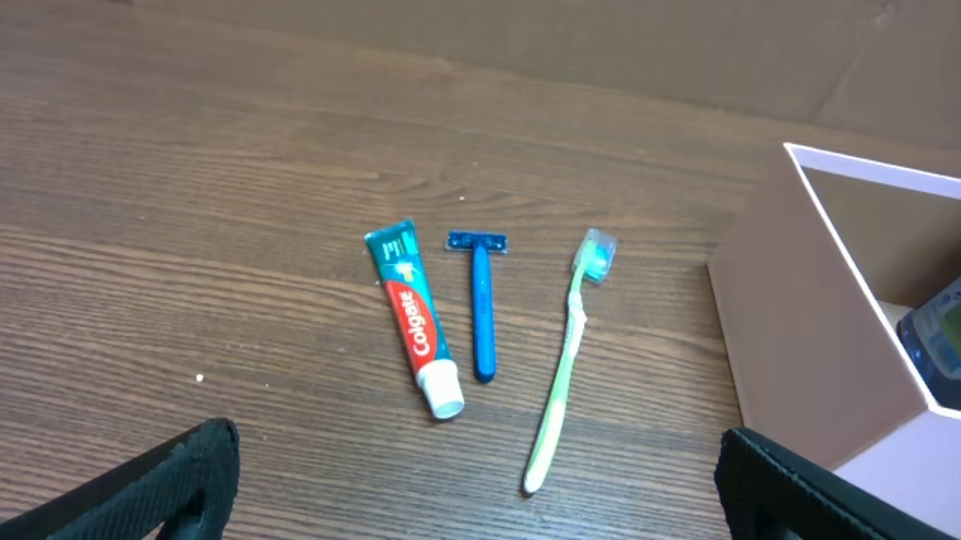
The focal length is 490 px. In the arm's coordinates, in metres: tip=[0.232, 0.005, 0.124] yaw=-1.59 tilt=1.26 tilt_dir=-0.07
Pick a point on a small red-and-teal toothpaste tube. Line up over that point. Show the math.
Small red-and-teal toothpaste tube: pixel (416, 318)
Where the gripper would land: below the picture
Gap right in the picture ≈ -0.017 m
Gap up in the picture ≈ 0.126 m
Picture right, in the arm's axes = (cos(yaw), sin(yaw)) = (cos(-1.59), sin(-1.59)) = (-0.019, -1.000)
Picture up, in the arm's axes = (-sin(yaw), cos(yaw)) = (1.000, -0.019)
Move = gap right × picture right + gap up × picture up = -0.017 × (-0.019, -1.000) + 0.126 × (1.000, -0.019) = (0.126, 0.015) m
Goal = tip + move = (0.232, 0.005) + (0.126, 0.015) = (0.358, 0.020) m
Distance to move = √(0.126² + 0.015²) = 0.127 m
Lined up already (within 0.02 m)? 0.127 ≥ 0.02, so no
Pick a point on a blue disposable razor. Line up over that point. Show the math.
Blue disposable razor: pixel (481, 305)
Where the gripper would land: below the picture
Gap right in the picture ≈ 0.019 m
Gap up in the picture ≈ 0.149 m
Picture right, in the arm's axes = (cos(yaw), sin(yaw)) = (cos(-1.59), sin(-1.59)) = (-0.019, -1.000)
Picture up, in the arm's axes = (-sin(yaw), cos(yaw)) = (1.000, -0.019)
Move = gap right × picture right + gap up × picture up = 0.019 × (-0.019, -1.000) + 0.149 × (1.000, -0.019) = (0.149, -0.022) m
Goal = tip + move = (0.232, 0.005) + (0.149, -0.022) = (0.381, -0.017) m
Distance to move = √(0.149² + (-0.022)²) = 0.151 m
Lined up already (within 0.02 m)? 0.151 ≥ 0.02, so no
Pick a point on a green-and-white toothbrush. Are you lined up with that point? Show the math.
Green-and-white toothbrush: pixel (563, 374)
Where the gripper would land: below the picture
Gap right in the picture ≈ 0.065 m
Gap up in the picture ≈ 0.108 m
Picture right, in the arm's axes = (cos(yaw), sin(yaw)) = (cos(-1.59), sin(-1.59)) = (-0.019, -1.000)
Picture up, in the arm's axes = (-sin(yaw), cos(yaw)) = (1.000, -0.019)
Move = gap right × picture right + gap up × picture up = 0.065 × (-0.019, -1.000) + 0.108 × (1.000, -0.019) = (0.107, -0.067) m
Goal = tip + move = (0.232, 0.005) + (0.107, -0.067) = (0.339, -0.062) m
Distance to move = √(0.107² + (-0.067)²) = 0.126 m
Lined up (within 0.02 m)? 0.126 ≥ 0.02, so no
